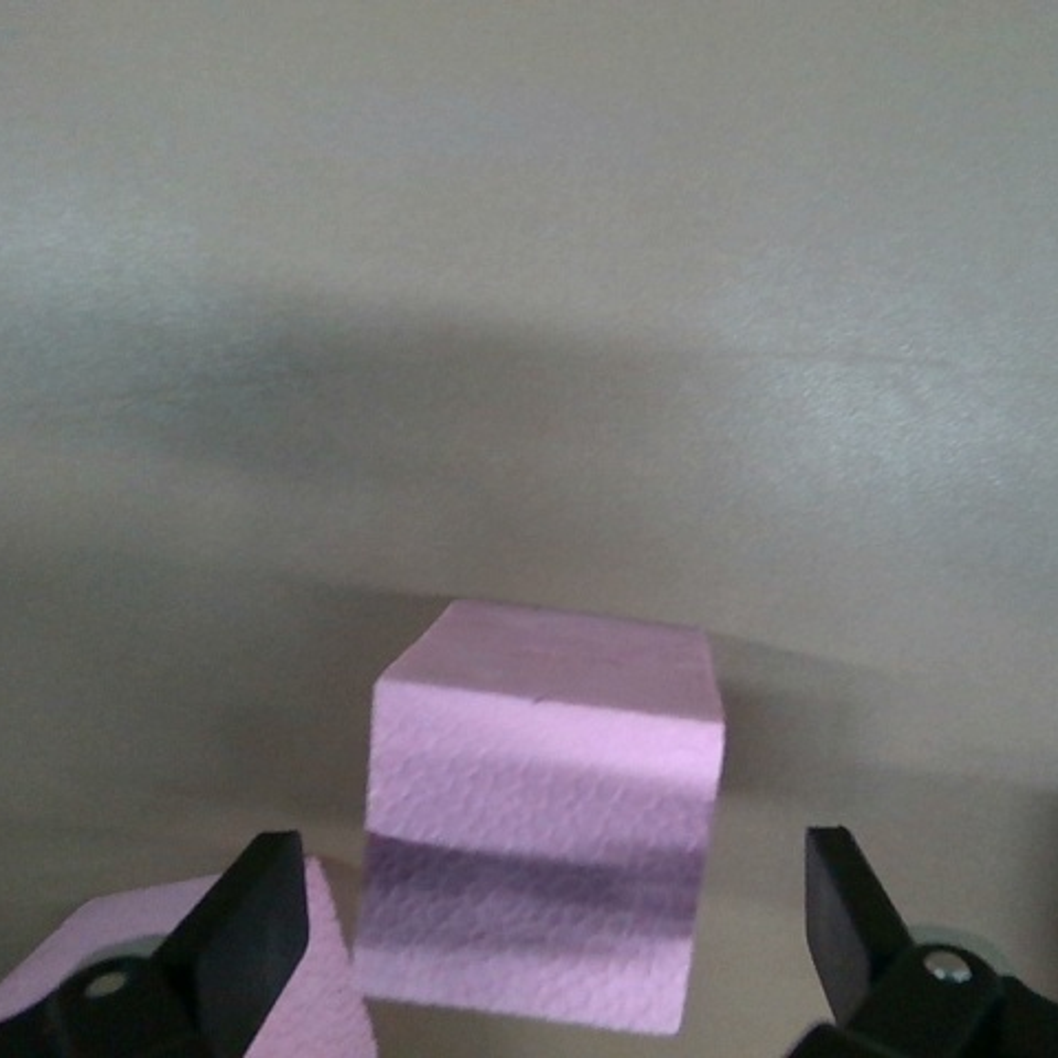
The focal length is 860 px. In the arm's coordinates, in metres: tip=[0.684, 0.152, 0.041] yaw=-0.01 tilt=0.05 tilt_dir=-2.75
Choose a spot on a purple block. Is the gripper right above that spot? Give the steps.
Purple block: pixel (547, 754)
Spot straight below the gripper: (556, 843)
Error right in the image ≈ 0.001 m
Error up in the image ≈ 0.025 m
Image right, in the arm's axes = (cos(yaw), sin(yaw)) = (cos(-0.01), sin(-0.01)) = (1.000, -0.010)
Image up, in the arm's axes = (-sin(yaw), cos(yaw)) = (0.010, 1.000)
Move = error right × image right + error up × image up = 0.001 × (1.000, -0.010) + 0.025 × (0.010, 1.000) = (0.001, 0.025) m
Target = tip + move = (0.684, 0.152) + (0.001, 0.025) = (0.685, 0.177) m
Distance to move = √(0.001² + 0.025²) = 0.025 m
Lined up (within 0.02 m)? 0.025 ≥ 0.02, so no
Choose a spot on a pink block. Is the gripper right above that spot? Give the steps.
Pink block: pixel (316, 1019)
Spot straight below the gripper: (556, 843)
Error right in the image ≈ -0.060 m
Error up in the image ≈ -0.057 m
Image right, in the arm's axes = (cos(yaw), sin(yaw)) = (cos(-0.01), sin(-0.01)) = (1.000, -0.010)
Image up, in the arm's axes = (-sin(yaw), cos(yaw)) = (0.010, 1.000)
Move = error right × image right + error up × image up = -0.060 × (1.000, -0.010) + (-0.057) × (0.010, 1.000) = (-0.061, -0.056) m
Target = tip + move = (0.684, 0.152) + (-0.061, -0.056) = (0.623, 0.096) m
Distance to move = √((-0.061)² + (-0.056)²) = 0.083 m
Lined up (within 0.02 m)? 0.083 ≥ 0.02, so no
